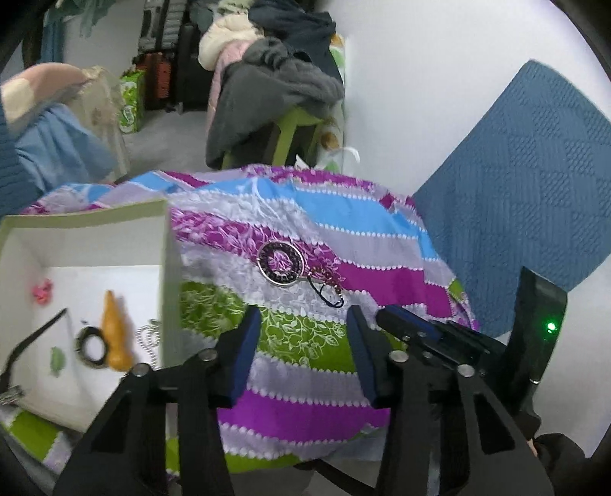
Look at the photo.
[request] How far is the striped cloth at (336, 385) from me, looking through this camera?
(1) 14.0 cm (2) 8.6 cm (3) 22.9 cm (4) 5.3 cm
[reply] (3)
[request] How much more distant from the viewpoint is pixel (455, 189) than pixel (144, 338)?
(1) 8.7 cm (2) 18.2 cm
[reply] (2)
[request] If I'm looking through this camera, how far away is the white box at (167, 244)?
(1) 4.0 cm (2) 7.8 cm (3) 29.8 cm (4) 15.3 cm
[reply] (4)
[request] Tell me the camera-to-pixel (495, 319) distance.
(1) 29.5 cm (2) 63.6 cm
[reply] (1)
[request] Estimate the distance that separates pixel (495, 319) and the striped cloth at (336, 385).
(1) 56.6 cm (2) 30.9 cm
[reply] (2)
